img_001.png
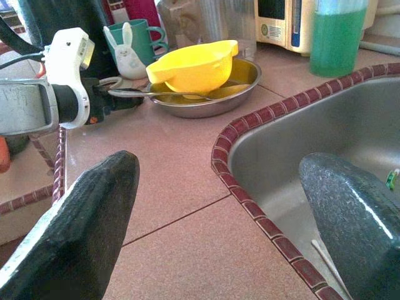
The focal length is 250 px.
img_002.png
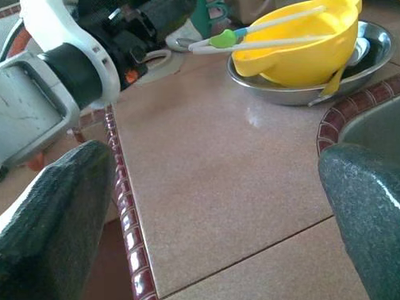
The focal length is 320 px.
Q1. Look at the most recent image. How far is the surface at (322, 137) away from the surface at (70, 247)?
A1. 23.9cm

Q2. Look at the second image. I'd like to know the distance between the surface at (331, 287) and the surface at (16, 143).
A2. 19.4cm

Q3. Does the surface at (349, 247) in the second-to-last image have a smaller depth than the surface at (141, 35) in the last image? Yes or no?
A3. Yes

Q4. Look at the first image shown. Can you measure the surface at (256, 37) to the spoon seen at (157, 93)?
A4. 21.4cm

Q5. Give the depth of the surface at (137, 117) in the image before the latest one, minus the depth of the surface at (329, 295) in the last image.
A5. 18.5cm

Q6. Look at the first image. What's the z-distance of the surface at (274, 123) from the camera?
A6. 31.3cm

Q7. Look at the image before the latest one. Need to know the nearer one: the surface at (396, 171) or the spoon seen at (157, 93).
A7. The spoon seen at (157, 93)

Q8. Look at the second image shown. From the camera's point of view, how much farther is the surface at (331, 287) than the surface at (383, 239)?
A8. 10.5cm

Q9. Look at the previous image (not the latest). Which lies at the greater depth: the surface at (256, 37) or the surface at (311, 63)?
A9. The surface at (256, 37)

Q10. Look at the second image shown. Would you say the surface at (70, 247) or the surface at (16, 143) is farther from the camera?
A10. The surface at (16, 143)

